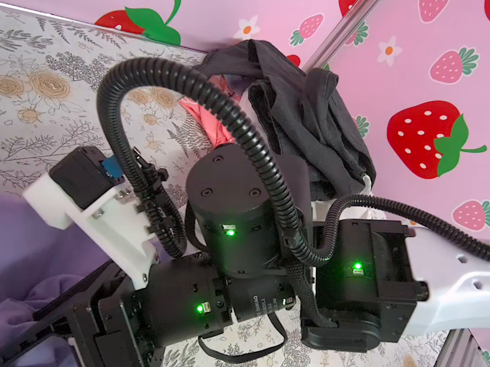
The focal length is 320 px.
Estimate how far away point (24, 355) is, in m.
0.192
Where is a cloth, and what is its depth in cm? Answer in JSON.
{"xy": [302, 113], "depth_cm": 46.9}
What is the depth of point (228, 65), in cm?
52.2
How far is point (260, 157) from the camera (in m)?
0.136
